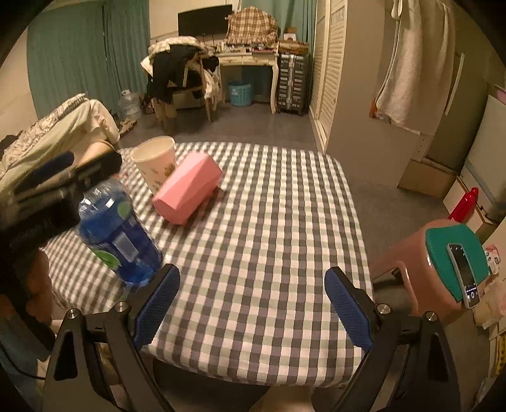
**How wide is the pink box at pixel <195, 177>, for grasping purposes in cm? Format: JSON**
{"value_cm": 5.7}

**Which one's nearer, the pink box at pixel <195, 177> or the blue bottle-shaped container? Format: JSON**
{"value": "blue bottle-shaped container"}

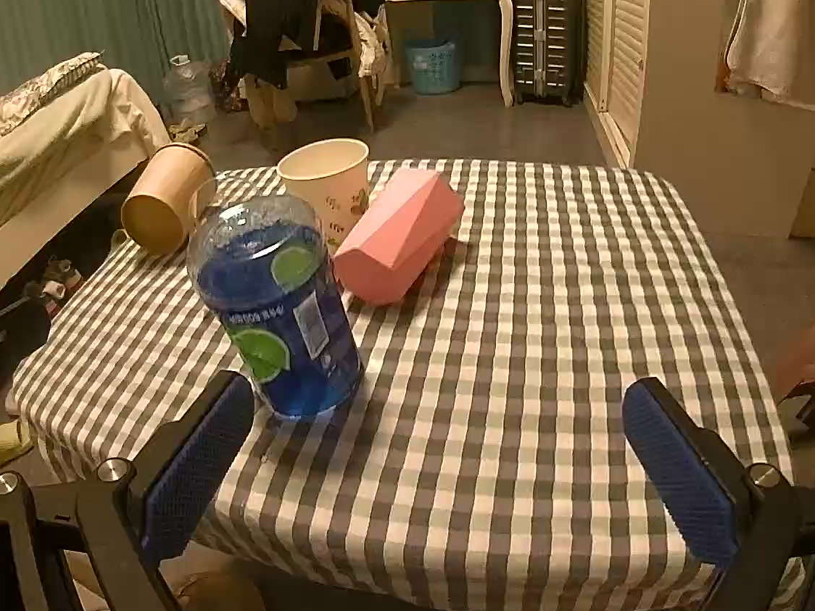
**Which one's nearer, the brown paper cup at pixel <164, 208> or the pink box? Format: JSON**
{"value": "pink box"}

